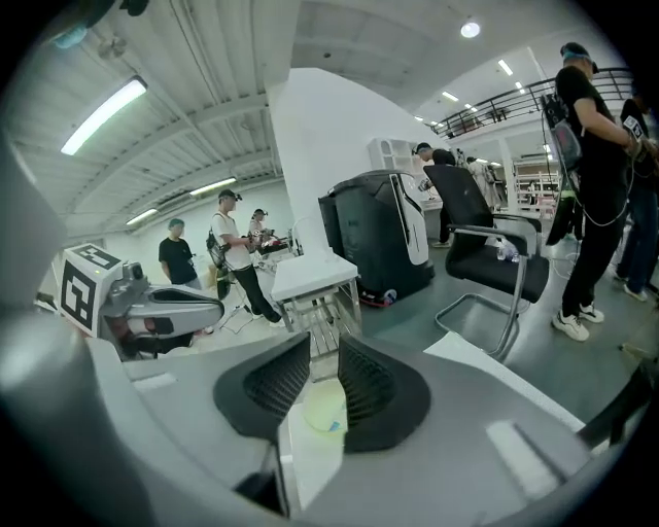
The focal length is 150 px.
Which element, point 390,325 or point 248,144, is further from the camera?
point 248,144

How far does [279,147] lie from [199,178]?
293.5 centimetres

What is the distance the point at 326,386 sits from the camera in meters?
0.942

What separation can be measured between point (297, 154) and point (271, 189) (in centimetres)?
326.1

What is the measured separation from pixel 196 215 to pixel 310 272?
4974 millimetres

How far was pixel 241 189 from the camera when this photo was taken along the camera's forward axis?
3.885 m

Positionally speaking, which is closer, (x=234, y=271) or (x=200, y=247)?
(x=234, y=271)

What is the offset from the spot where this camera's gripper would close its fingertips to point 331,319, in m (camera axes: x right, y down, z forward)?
(0.036, 0.385, 1.001)

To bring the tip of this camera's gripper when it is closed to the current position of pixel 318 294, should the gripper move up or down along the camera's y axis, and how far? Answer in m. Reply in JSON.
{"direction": "down", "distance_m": 0.143}

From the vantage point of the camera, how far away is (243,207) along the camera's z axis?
13.204 feet

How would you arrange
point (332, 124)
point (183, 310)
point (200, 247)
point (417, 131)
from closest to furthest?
1. point (183, 310)
2. point (332, 124)
3. point (417, 131)
4. point (200, 247)

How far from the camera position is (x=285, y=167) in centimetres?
134.7

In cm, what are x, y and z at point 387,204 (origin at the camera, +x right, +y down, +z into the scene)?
(44.3, -40.7, 106.9)

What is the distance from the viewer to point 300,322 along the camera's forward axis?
4.972ft

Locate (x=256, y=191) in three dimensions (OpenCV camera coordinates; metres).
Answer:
(-1.982, -1.924, 4.023)

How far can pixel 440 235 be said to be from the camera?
6.863 ft

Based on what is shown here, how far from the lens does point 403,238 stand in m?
1.132

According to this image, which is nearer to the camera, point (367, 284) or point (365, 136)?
point (367, 284)

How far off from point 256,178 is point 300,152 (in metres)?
3.396

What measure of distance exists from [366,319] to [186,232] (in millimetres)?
5476

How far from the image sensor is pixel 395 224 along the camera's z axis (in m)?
1.106

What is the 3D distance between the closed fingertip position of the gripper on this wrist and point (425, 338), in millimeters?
988

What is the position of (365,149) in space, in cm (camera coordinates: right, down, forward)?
(62.6, -182.0, 224.2)

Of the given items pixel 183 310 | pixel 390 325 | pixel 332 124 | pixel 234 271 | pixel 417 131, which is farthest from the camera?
pixel 417 131

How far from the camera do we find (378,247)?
1110 millimetres

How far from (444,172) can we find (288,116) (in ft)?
4.733

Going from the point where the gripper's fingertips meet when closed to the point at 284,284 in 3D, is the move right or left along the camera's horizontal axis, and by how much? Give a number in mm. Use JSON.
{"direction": "left", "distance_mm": 225}
